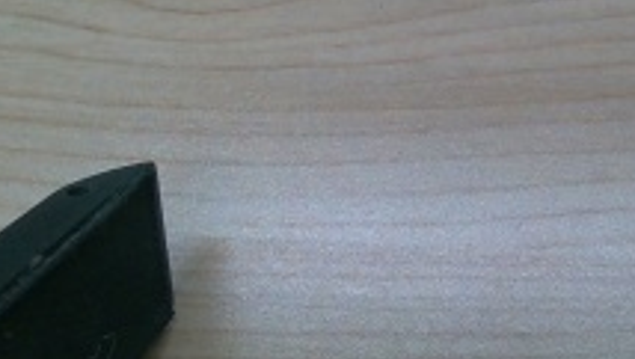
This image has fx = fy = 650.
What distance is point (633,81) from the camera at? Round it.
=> The range from the camera to point (633,81) is 14 cm.
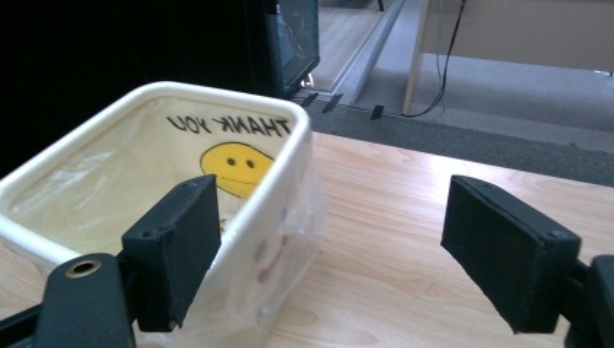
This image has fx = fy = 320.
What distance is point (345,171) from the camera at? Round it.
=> The range from the camera to point (345,171) is 39 cm.
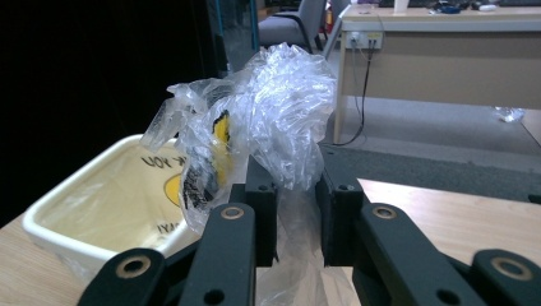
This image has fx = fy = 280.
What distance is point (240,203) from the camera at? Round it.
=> The range from the camera to point (240,203) is 7 cm.
